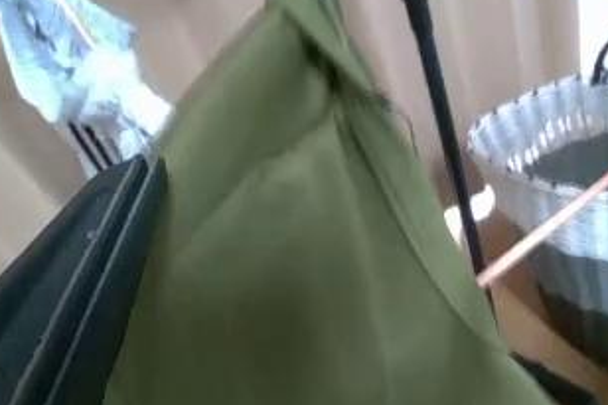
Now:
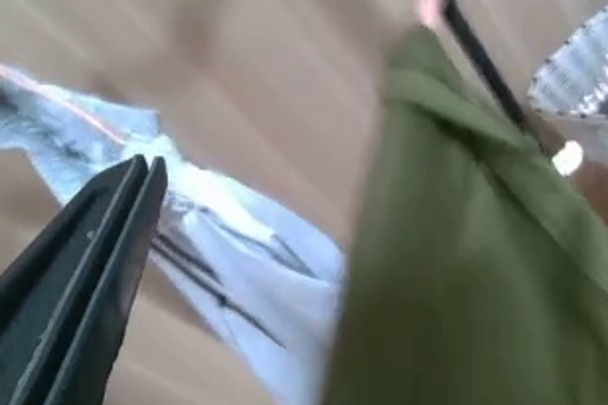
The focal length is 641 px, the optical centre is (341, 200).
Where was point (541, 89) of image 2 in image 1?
[480, 133]
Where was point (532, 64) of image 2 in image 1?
[479, 108]
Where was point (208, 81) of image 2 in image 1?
[181, 19]
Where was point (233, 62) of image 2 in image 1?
[211, 10]
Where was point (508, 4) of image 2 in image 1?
[475, 49]
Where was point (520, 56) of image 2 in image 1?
[470, 97]
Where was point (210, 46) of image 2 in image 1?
out of view
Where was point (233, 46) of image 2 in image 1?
out of view
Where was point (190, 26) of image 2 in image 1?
out of view
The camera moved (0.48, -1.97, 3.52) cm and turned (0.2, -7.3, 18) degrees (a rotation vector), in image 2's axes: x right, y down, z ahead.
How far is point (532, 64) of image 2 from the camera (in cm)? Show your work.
Match in image 1: (479, 108)
Lens distortion: small
Without the rotation = (479, 108) rotated by (-0.2, 7.3, -18) degrees = (529, 55)
Shift in y = 55 - 64 = -9 px, too small to triangulate
Depth by eye ≈ 115.4 cm
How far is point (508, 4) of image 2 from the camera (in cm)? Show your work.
Match in image 1: (475, 49)
Lens distortion: small
Without the rotation = (475, 49) rotated by (-0.2, 7.3, -18) degrees = (506, -1)
Shift in y = -1 - 4 = -5 px, too small to triangulate
Depth by eye ≈ 107.9 cm
